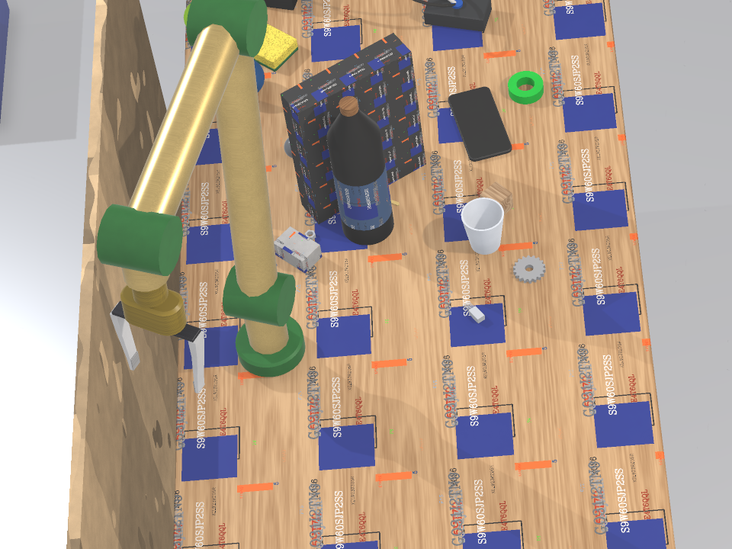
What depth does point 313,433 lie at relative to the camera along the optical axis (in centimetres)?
402.3

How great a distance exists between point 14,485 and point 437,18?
1.199m

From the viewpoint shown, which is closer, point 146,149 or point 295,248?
point 295,248

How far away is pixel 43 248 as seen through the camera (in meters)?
5.138

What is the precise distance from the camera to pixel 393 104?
13.726ft

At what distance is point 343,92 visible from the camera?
4092 millimetres

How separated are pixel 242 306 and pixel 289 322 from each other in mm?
156

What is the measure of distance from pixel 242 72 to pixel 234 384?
64.4 cm

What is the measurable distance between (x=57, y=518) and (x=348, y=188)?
100.5cm

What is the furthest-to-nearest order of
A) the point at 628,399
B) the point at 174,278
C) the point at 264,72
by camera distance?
the point at 174,278, the point at 264,72, the point at 628,399

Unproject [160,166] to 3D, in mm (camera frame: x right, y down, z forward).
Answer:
(-284, -149, 3484)

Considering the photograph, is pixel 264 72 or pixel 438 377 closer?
pixel 438 377

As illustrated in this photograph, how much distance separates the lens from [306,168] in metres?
4.179

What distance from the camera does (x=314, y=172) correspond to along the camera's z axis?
4.187 m

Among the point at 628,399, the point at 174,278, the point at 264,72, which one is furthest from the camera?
the point at 174,278

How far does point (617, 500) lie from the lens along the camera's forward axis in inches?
153.02

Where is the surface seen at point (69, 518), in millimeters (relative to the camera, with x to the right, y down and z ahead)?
(-440, 362, 3742)

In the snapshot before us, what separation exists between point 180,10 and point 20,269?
29.81 inches

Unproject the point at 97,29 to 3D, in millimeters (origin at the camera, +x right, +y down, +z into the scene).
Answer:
(-465, -424, 4358)

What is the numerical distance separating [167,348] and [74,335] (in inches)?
12.18

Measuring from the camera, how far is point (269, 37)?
4530 millimetres

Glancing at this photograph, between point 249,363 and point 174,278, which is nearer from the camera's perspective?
point 249,363

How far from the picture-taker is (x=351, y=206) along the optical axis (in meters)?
4.173
